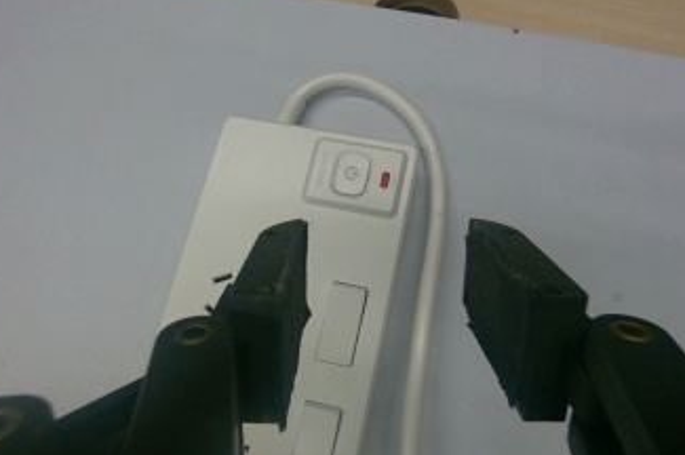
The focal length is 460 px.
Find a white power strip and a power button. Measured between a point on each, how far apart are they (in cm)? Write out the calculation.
White power strip: at (329, 180), depth ≈ 18.4 cm
Power button: at (353, 161), depth ≈ 18.5 cm
Difference in the image plane ≈ 1.2 cm
Depth difference = 18.5 - 18.4 = 0.1 cm
Total distance = √(difference in the image plane² + depth difference²) = √(1.2² + 0.1²) = 1.2 cm
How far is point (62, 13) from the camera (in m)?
0.254
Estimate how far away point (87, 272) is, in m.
0.210
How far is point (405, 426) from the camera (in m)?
0.162
